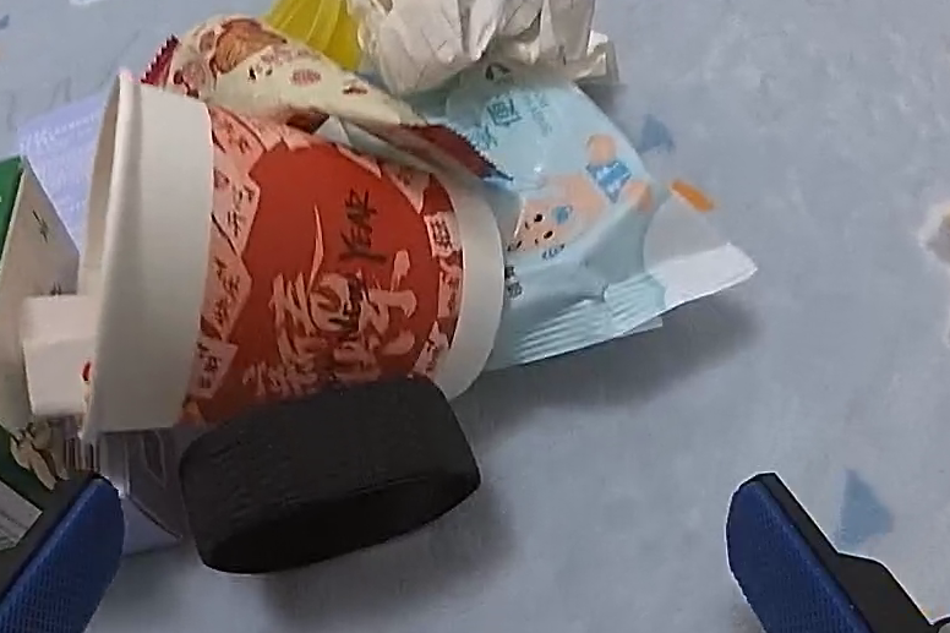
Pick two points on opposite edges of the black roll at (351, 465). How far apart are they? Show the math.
Real size ~ 5.5 cm
Edges: (186, 516), (463, 431)
Apparent size = sqrt((463 - 186)**2 + (516 - 431)**2) = 290 px
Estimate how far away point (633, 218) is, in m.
0.16
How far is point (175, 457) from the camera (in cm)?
17.1
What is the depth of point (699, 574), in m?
0.14
